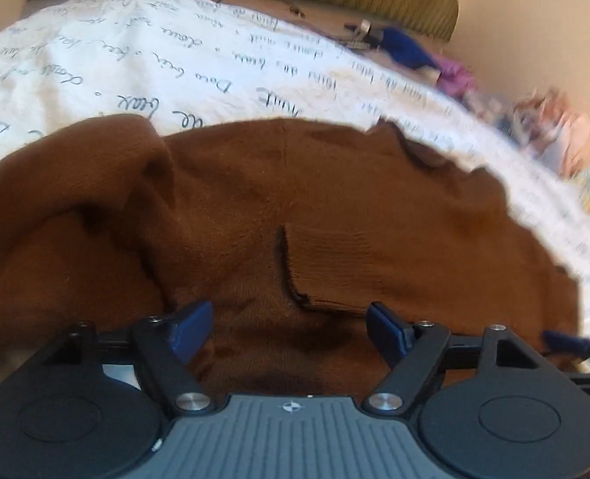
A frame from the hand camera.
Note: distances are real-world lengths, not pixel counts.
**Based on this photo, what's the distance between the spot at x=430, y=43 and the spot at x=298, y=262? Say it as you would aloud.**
One hundred sixty-two centimetres

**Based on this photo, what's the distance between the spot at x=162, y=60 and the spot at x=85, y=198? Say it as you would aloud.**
Twenty centimetres

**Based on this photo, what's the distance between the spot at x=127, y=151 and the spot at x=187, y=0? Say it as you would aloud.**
Thirty-five centimetres

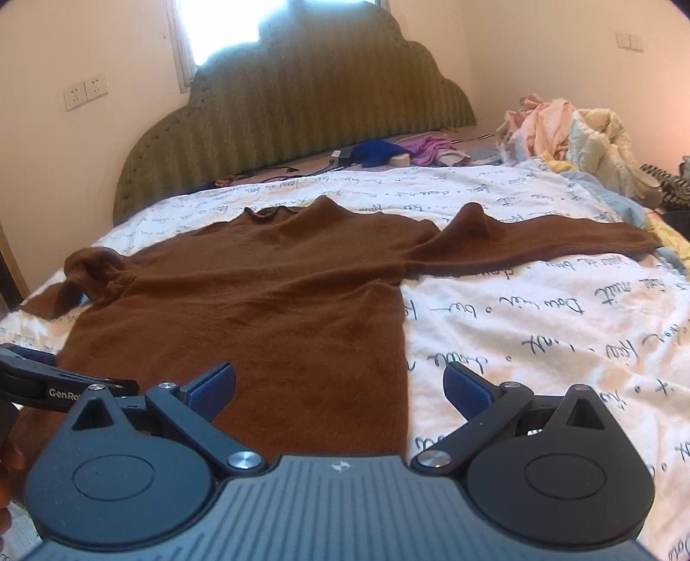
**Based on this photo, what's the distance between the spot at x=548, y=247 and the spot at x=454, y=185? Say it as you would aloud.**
Twenty-six centimetres

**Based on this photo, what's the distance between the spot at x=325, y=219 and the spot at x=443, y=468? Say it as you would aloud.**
Forty-three centimetres

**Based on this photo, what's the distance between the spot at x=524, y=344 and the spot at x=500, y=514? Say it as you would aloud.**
Twenty centimetres

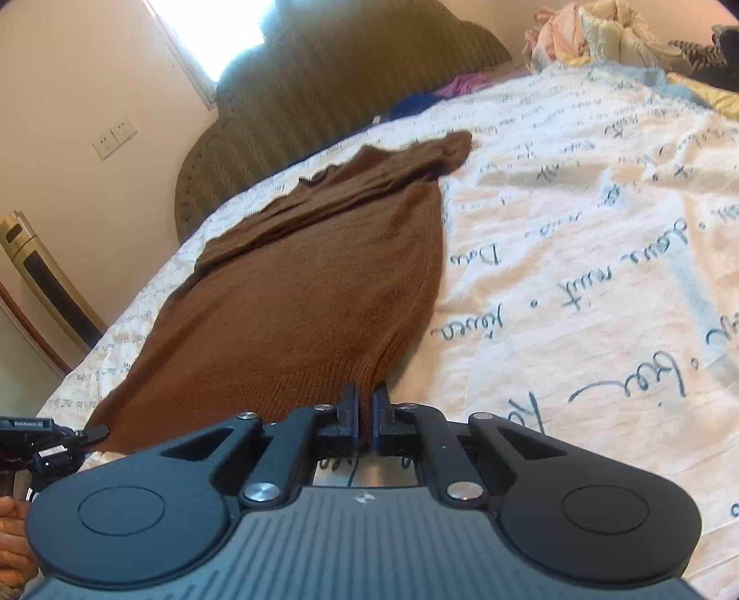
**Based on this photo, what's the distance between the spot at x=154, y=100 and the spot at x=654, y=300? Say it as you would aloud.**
One hundred forty-four centimetres

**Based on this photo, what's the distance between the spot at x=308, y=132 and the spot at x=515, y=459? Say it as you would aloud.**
One hundred thirty-eight centimetres

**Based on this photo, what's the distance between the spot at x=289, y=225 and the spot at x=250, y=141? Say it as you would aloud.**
Eighty-nine centimetres

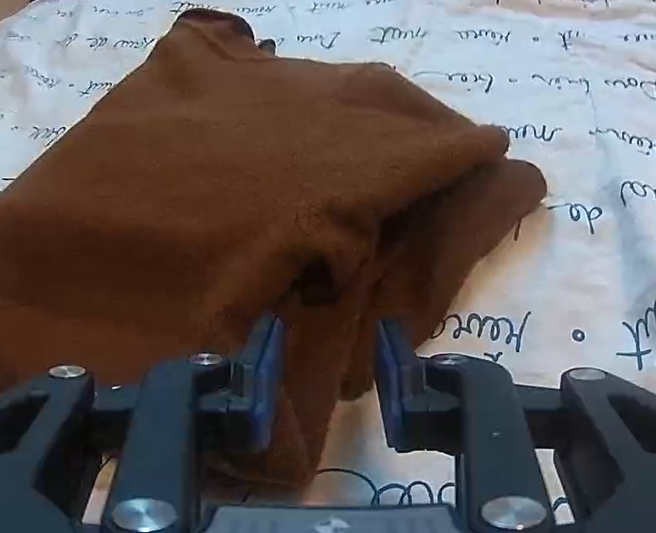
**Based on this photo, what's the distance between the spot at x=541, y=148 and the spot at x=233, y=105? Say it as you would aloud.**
Fifteen centimetres

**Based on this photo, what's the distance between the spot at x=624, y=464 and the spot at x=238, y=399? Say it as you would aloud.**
Six centimetres

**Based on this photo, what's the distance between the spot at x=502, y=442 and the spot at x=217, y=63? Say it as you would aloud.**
Thirty-two centimetres

